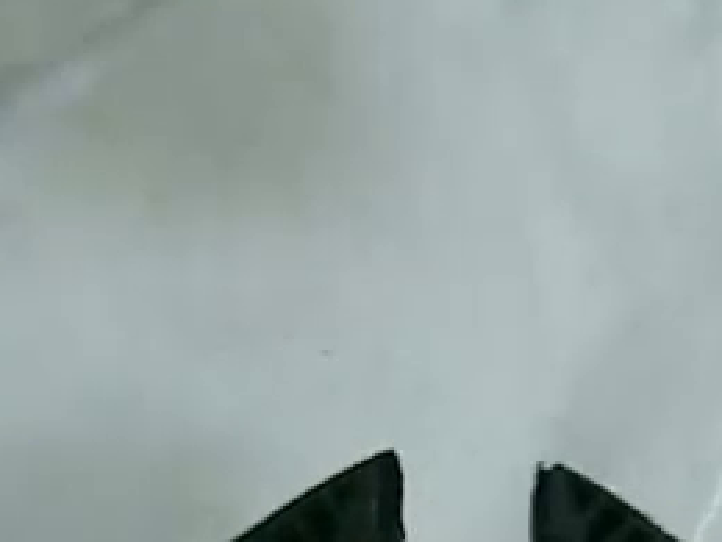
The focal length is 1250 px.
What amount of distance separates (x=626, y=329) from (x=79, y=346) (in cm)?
7.4

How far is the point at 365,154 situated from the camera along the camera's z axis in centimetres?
16.8

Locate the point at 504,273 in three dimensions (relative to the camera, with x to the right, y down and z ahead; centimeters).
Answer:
(2.0, 0.0, 17.1)

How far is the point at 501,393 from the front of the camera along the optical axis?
17.5cm

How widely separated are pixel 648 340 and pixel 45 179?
83 mm

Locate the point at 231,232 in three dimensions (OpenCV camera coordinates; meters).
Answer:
(-0.017, -0.005, 0.170)

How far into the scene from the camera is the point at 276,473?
0.177m

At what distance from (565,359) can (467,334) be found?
14mm

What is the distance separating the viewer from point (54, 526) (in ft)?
0.583

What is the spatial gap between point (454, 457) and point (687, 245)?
0.146 ft

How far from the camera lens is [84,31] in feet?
0.538

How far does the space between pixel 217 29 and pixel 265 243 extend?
0.028 m

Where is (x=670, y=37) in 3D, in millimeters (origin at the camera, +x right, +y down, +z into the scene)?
(41, -31, 165)

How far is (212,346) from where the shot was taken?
0.173 m

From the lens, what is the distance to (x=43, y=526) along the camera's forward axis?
0.178 metres

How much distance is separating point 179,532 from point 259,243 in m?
0.043

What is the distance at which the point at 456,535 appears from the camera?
0.179 meters

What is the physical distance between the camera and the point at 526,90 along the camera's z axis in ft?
0.545
